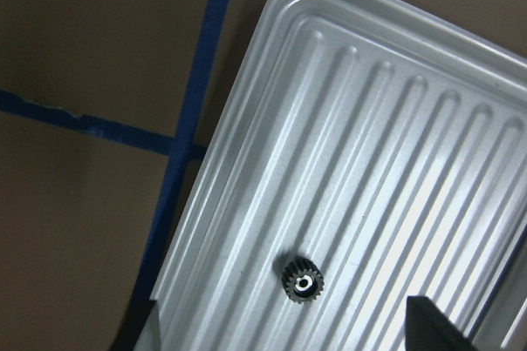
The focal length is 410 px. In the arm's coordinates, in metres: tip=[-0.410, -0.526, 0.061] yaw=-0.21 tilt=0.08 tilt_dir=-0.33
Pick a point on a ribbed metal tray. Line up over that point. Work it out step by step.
Ribbed metal tray: pixel (231, 171)
Going straight down, the gripper lands at: (262, 252)
Gap right in the picture ≈ -0.016 m
Gap up in the picture ≈ 0.047 m
Picture right, in the arm's axes = (cos(yaw), sin(yaw)) = (cos(-0.21), sin(-0.21)) = (0.978, -0.208)
Picture up, in the arm's axes = (-sin(yaw), cos(yaw)) = (0.208, 0.978)
Move = gap right × picture right + gap up × picture up = -0.016 × (0.978, -0.208) + 0.047 × (0.208, 0.978) = (-0.006, 0.049) m
Goal = tip + move = (-0.410, -0.526) + (-0.006, 0.049) = (-0.416, -0.477) m
Length of the move = √((-0.006)² + 0.049²) = 0.049 m
Lined up before the move (within 0.02 m)? 0.049 ≥ 0.02, so no
